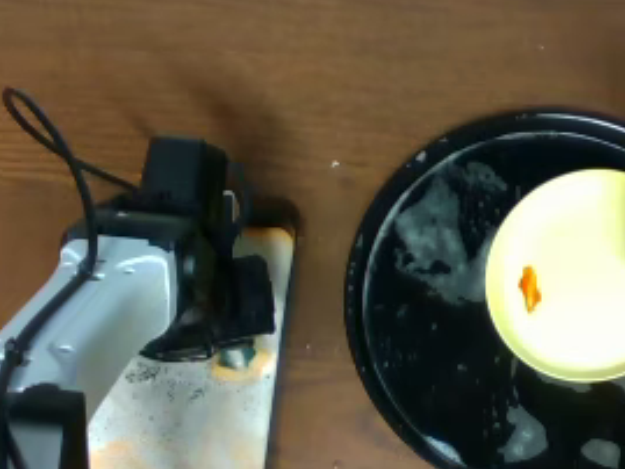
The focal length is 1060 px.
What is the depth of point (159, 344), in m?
0.831
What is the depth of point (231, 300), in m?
0.803
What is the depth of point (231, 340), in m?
0.823
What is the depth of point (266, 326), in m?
0.822
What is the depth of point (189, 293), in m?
0.678
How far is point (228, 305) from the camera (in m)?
0.799
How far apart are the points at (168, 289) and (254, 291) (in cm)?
19.8
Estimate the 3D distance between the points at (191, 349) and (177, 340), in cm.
1.3
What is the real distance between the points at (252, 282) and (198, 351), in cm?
6.9
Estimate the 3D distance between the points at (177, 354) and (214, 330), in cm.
5.0
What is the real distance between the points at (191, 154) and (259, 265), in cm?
13.3
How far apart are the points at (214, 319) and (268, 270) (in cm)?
6.9
